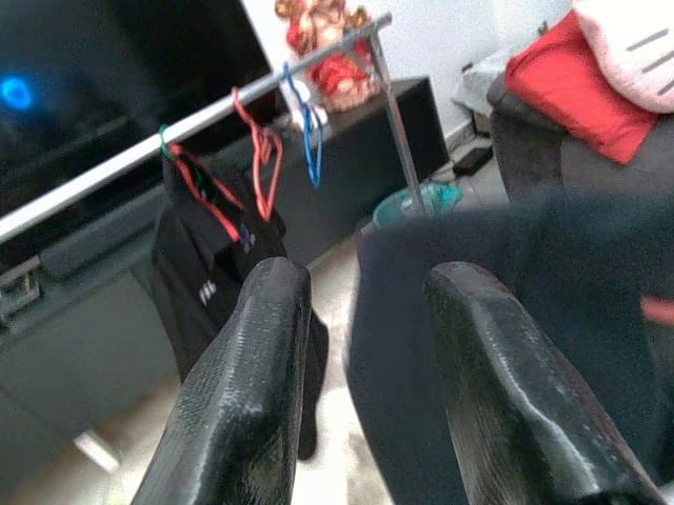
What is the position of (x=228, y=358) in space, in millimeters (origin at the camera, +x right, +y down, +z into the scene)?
(-16, 15, 61)

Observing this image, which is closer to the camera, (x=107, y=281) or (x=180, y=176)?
(x=180, y=176)

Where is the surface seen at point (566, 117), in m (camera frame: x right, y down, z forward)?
(0.503, -0.304, 0.928)

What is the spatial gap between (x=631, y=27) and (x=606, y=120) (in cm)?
17.5

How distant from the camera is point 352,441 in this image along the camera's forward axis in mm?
1006

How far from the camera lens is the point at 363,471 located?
0.937 meters

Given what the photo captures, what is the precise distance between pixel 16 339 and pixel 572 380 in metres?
1.110

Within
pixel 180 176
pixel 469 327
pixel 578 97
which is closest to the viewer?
pixel 469 327

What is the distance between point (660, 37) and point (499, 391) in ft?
3.373

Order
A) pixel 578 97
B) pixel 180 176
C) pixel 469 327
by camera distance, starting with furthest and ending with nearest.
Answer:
1. pixel 578 97
2. pixel 180 176
3. pixel 469 327

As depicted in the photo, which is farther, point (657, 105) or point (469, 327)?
point (657, 105)

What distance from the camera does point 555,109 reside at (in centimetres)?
93.4

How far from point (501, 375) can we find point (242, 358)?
3.7 cm

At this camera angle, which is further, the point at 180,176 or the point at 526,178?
the point at 526,178

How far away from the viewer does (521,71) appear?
944 mm

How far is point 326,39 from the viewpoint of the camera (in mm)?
1300

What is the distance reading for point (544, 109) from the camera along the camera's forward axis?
956 mm

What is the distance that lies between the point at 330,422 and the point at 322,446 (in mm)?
64

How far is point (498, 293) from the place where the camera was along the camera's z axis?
0.079m

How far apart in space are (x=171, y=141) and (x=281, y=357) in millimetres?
732

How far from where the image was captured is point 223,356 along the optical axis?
0.203 ft

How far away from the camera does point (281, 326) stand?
0.220ft

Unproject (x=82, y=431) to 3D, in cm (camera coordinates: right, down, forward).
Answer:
(-62.5, 43.4, 103.6)
